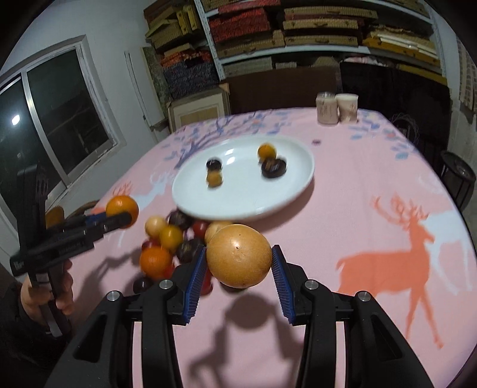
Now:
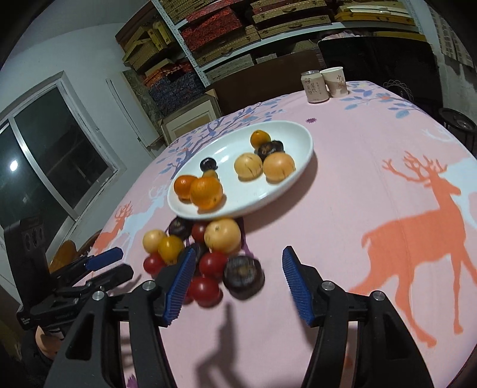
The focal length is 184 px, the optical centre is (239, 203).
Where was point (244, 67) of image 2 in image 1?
[262, 69]
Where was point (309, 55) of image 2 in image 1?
[328, 73]
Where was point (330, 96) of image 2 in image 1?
[339, 121]
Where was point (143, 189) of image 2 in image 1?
[144, 172]
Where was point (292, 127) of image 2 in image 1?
[298, 147]
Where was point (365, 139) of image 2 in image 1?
[361, 173]
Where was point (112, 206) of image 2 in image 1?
[105, 179]
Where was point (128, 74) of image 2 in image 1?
[147, 51]
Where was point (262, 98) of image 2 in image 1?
[274, 105]
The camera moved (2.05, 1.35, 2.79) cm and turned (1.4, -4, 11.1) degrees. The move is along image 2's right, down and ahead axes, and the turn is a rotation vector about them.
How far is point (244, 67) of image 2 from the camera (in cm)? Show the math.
Match in image 1: (262, 69)
Lens distortion: too large to triangulate
Estimated depth ≈ 111.6 cm
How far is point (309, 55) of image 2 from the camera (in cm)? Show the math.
Match in image 1: (328, 73)
Lens distortion: too large to triangulate
Estimated depth ≈ 88.3 cm
